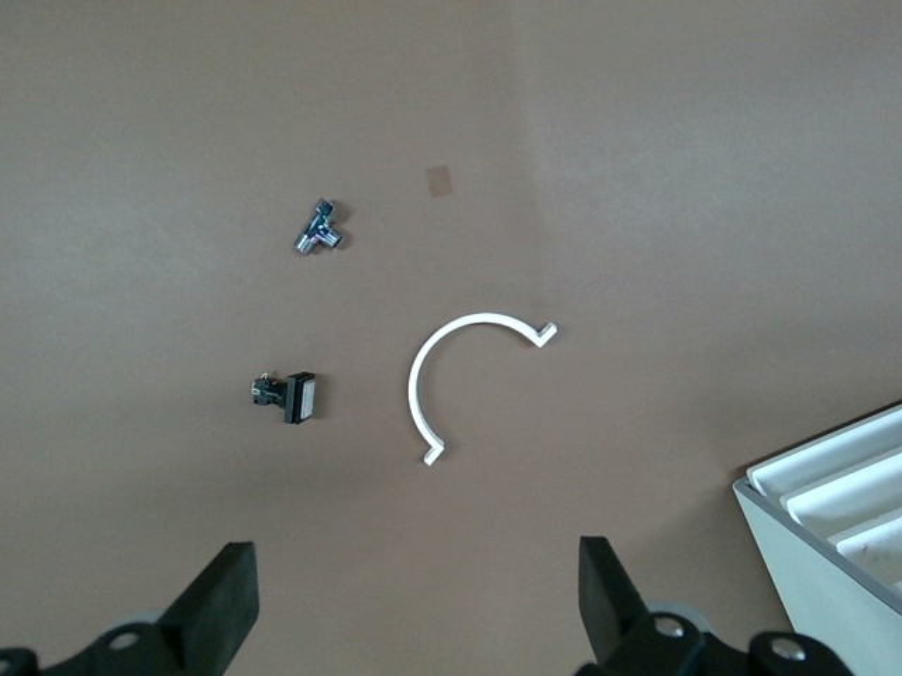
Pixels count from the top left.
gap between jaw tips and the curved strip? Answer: 419 mm
